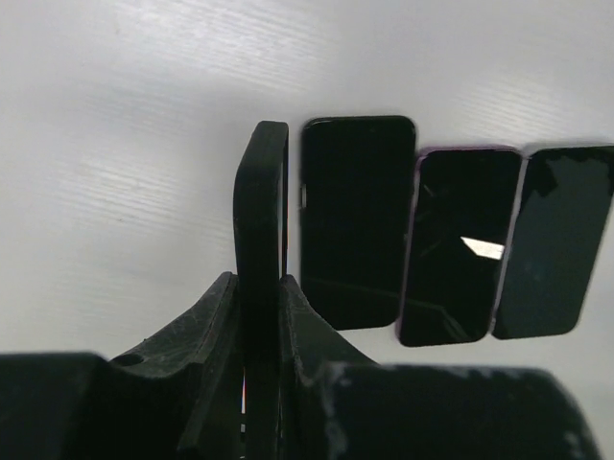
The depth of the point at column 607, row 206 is 12.0 in.
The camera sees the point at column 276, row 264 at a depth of 4.3 in.
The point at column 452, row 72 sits 10.1 in from the camera.
